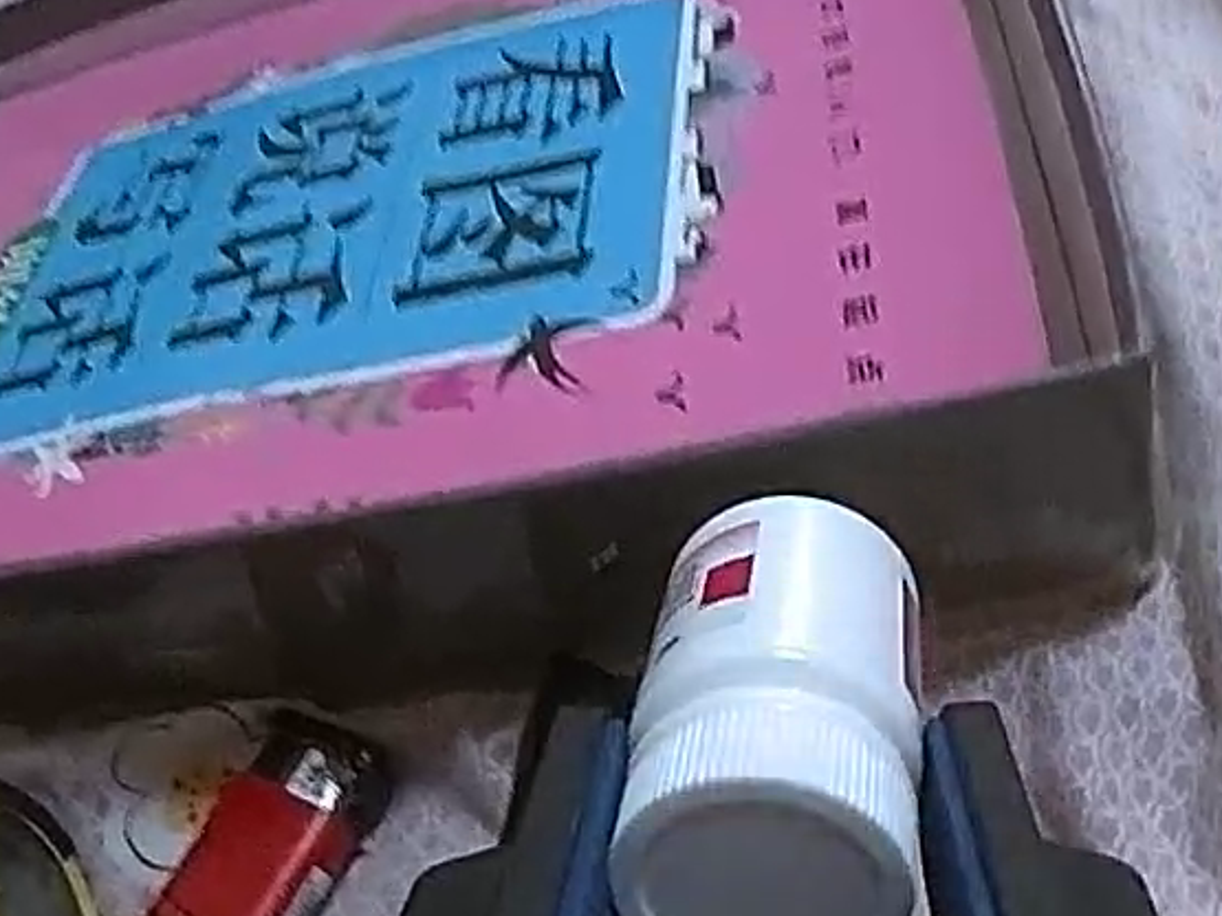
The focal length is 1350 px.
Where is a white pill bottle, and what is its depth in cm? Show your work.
Pixel: (787, 743)
Endpoints: (629, 741), (922, 748)
Apparent size = sqrt((922 - 629)^2 + (748 - 741)^2) = 293 px
Actual size: about 2.4 cm
Depth = focal length * actual size / apparent size = 1350 * 2.4 / 293 = 11.1 cm
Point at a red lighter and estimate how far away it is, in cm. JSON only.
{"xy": [236, 897], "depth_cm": 16.5}
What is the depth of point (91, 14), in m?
0.345
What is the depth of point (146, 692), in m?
0.189
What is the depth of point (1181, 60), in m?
0.240
